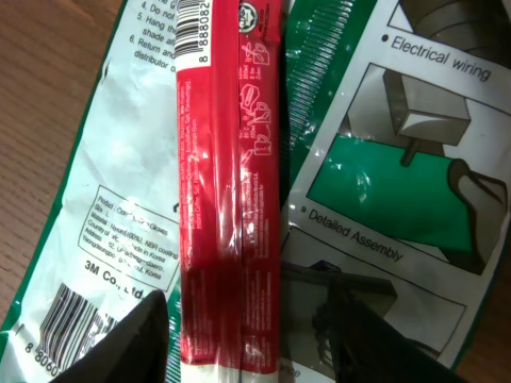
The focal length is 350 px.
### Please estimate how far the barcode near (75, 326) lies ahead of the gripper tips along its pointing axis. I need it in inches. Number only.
0.5

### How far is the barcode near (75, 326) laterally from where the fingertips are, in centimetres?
left: 5.5

